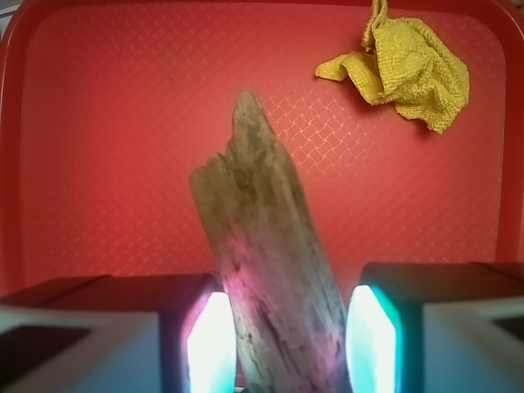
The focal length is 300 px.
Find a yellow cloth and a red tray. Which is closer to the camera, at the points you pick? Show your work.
Yellow cloth: pixel (406, 66), depth ≈ 17.1 cm
Red tray: pixel (126, 66), depth ≈ 22.0 cm
Compare the depths: 17.1 < 22.0
Closer to the camera: yellow cloth
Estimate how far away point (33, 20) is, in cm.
21.6
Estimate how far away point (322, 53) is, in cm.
21.6
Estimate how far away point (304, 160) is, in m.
0.22
